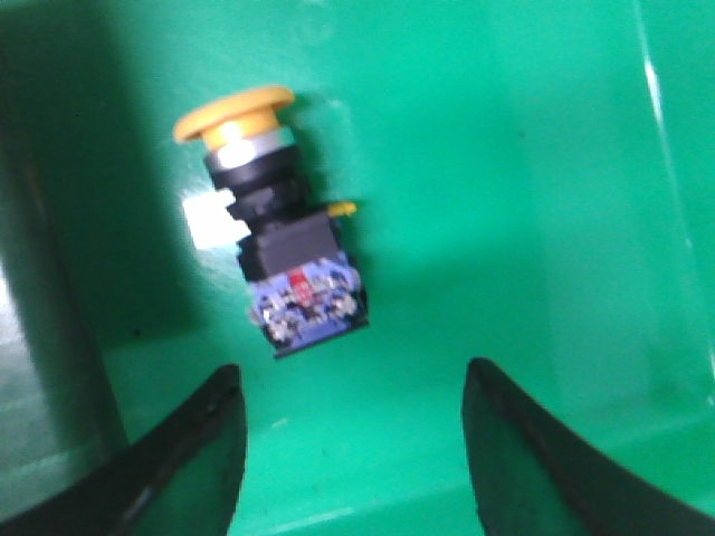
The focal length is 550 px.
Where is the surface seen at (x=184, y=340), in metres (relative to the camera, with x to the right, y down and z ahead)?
(-0.062, 0.031, 0.202)

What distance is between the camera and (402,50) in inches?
7.83

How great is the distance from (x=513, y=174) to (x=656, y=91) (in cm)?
5.7

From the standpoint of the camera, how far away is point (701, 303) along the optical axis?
0.680ft

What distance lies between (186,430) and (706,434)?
199 mm

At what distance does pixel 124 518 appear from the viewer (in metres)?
0.063

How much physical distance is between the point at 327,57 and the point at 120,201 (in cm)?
9.0

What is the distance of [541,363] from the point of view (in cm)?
20.9

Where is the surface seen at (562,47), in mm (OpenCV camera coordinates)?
(75, -75, 199)

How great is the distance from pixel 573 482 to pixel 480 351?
13.8cm

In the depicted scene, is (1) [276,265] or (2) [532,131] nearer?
(1) [276,265]

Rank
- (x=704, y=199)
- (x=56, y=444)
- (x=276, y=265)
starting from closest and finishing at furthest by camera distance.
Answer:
(x=56, y=444)
(x=276, y=265)
(x=704, y=199)

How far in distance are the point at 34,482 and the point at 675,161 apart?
0.225 metres

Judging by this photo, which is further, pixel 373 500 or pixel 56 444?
pixel 373 500

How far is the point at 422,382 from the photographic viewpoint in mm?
209

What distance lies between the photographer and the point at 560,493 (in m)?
0.069

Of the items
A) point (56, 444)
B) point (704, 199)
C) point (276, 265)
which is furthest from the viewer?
point (704, 199)

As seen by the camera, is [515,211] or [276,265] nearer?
[276,265]

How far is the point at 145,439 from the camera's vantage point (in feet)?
0.273

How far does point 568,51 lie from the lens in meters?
0.199

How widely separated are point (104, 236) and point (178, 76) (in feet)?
0.203

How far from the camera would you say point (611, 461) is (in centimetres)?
7.8

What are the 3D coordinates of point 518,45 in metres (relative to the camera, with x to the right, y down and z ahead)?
(0.059, -0.076, 0.199)
